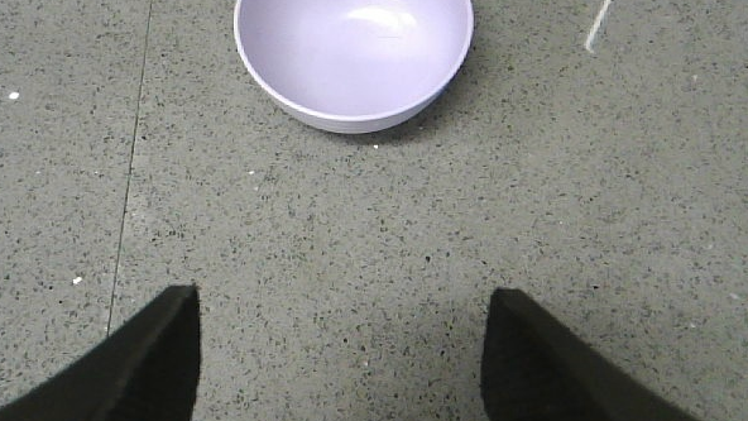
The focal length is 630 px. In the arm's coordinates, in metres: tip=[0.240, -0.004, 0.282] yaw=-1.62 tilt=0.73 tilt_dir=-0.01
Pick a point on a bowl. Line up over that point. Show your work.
Bowl: pixel (354, 13)
Where the gripper would land: (353, 382)
Gap right in the image ≈ -0.001 m
Gap up in the image ≈ 0.222 m
Image right, in the arm's axes = (cos(yaw), sin(yaw)) = (cos(-1.62), sin(-1.62)) = (-0.049, -0.999)
Image up, in the arm's axes = (-sin(yaw), cos(yaw)) = (0.999, -0.049)
Move = gap right × image right + gap up × image up = -0.001 × (-0.049, -0.999) + 0.222 × (0.999, -0.049) = (0.222, -0.010) m
Target = tip + move = (0.240, -0.004) + (0.222, -0.010) = (0.462, -0.014) m
Length of the move = √(0.222² + (-0.010)²) = 0.222 m
Lined up before the move (within 0.02 m)? 0.222 ≥ 0.02, so no
